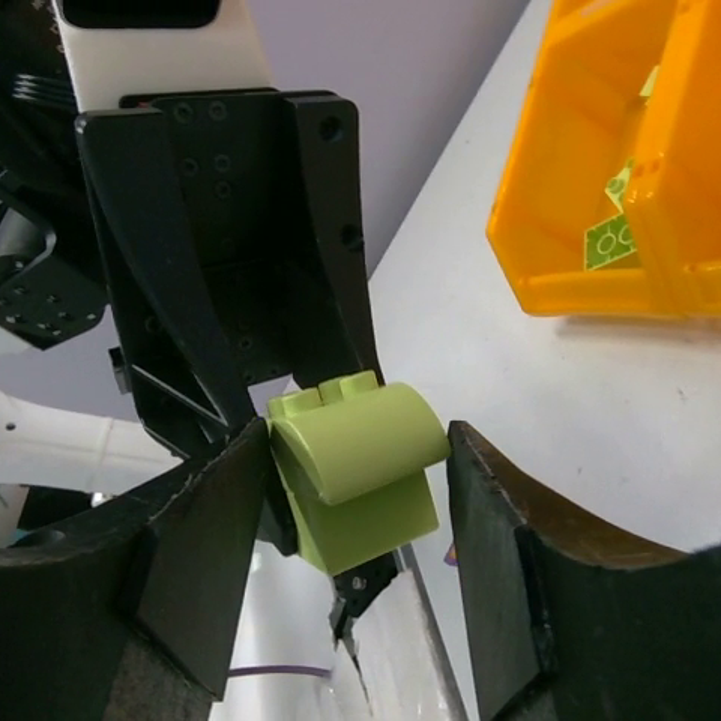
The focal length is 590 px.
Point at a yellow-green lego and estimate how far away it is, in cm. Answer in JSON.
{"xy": [356, 442], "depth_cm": 12.7}
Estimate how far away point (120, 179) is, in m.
0.15
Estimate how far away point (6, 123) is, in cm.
20.3
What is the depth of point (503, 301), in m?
0.48
